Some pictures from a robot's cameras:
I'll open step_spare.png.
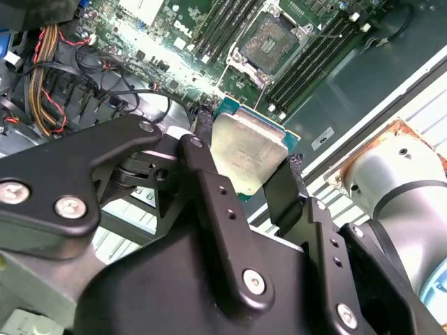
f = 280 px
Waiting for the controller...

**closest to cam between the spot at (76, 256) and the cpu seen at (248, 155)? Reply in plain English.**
Looks like the spot at (76, 256).

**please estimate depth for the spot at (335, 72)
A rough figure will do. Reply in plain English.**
15 inches.

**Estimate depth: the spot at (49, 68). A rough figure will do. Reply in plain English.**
13 inches.

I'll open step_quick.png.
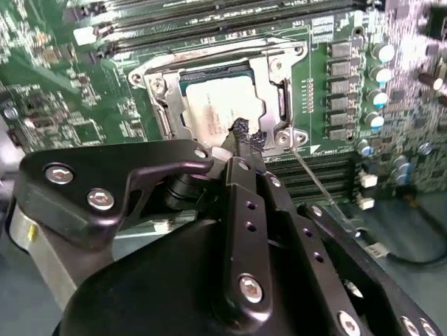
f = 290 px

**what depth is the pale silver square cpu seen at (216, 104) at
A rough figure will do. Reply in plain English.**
Approximately 7 inches.

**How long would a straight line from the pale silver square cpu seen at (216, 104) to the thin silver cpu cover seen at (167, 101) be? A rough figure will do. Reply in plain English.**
Close to 1 inch.

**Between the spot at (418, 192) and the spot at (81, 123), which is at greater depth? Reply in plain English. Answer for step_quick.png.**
The spot at (418, 192) is farther.

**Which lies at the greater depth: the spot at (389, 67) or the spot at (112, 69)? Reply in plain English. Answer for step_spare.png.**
The spot at (112, 69) is farther.

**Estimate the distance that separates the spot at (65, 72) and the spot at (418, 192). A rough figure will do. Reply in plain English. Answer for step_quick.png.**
It's about 10 inches.

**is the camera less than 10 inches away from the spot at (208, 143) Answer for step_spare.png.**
yes

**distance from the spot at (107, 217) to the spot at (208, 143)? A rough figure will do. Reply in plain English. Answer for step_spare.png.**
Estimated: 11 inches.

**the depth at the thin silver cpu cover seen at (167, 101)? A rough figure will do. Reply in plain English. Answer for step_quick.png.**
It's roughly 7 inches from the lens.

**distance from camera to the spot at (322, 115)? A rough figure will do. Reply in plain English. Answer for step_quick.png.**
Maybe 7 inches.

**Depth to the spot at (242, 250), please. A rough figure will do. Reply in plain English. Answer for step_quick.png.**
That's 3 inches.

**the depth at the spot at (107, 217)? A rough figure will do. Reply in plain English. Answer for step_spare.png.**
Estimated at 14 inches.

